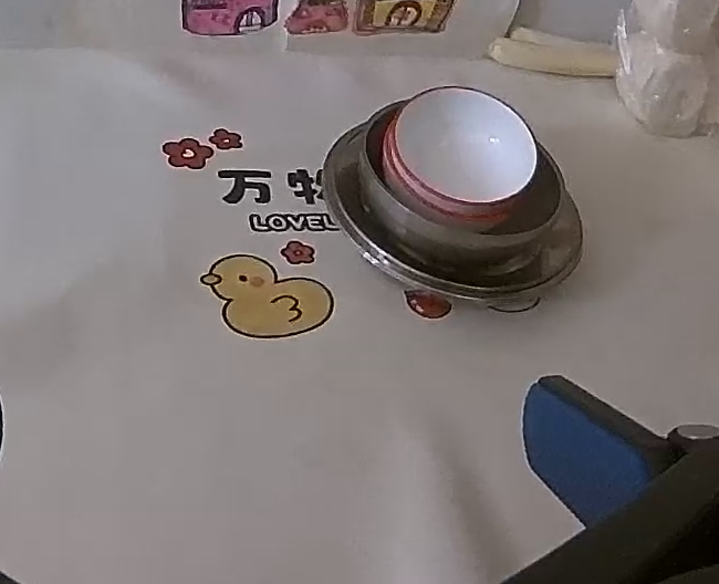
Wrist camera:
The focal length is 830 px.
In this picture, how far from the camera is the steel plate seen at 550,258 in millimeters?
484
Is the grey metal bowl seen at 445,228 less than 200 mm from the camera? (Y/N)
N
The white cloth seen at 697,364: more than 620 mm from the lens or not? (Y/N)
N
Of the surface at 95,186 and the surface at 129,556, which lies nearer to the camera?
surface at 129,556
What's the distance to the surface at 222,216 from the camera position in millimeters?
489
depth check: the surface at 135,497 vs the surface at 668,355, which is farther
surface at 668,355
